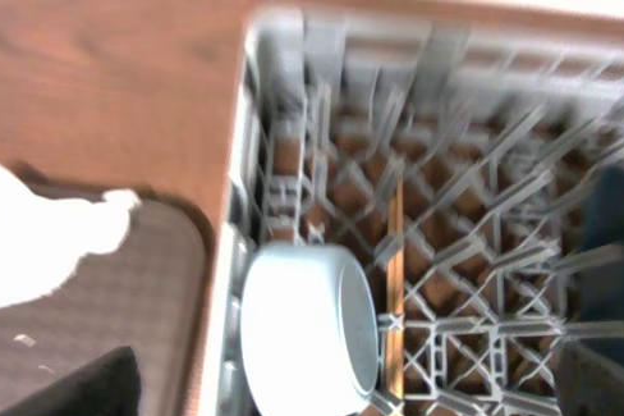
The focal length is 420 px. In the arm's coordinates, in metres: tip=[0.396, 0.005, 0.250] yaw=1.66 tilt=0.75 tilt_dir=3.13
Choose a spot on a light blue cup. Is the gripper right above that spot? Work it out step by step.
Light blue cup: at (304, 339)
Spot straight below the gripper: (328, 370)
Error right in the picture ≈ -0.014 m
Error up in the picture ≈ 0.016 m
Picture right, in the arm's axes = (cos(yaw), sin(yaw)) = (cos(1.66), sin(1.66)) = (-0.089, 0.996)
Picture up, in the arm's axes = (-sin(yaw), cos(yaw)) = (-0.996, -0.089)
Move = error right × picture right + error up × picture up = -0.014 × (-0.089, 0.996) + 0.016 × (-0.996, -0.089) = (-0.015, -0.015) m
Target = tip + move = (0.396, 0.005) + (-0.015, -0.015) = (0.381, -0.010) m
Distance to move = √((-0.015)² + (-0.015)²) = 0.021 m
Lined up (within 0.02 m)? 0.021 ≥ 0.02, so no
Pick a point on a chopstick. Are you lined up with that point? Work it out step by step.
Chopstick: at (393, 307)
Spot straight below the gripper: (328, 370)
Error right in the picture ≈ 0.051 m
Error up in the picture ≈ 0.046 m
Picture right, in the arm's axes = (cos(yaw), sin(yaw)) = (cos(1.66), sin(1.66)) = (-0.089, 0.996)
Picture up, in the arm's axes = (-sin(yaw), cos(yaw)) = (-0.996, -0.089)
Move = error right × picture right + error up × picture up = 0.051 × (-0.089, 0.996) + 0.046 × (-0.996, -0.089) = (-0.050, 0.047) m
Target = tip + move = (0.396, 0.005) + (-0.050, 0.047) = (0.346, 0.052) m
Distance to move = √((-0.050)² + 0.047²) = 0.069 m
Lined up (within 0.02 m)? 0.069 ≥ 0.02, so no
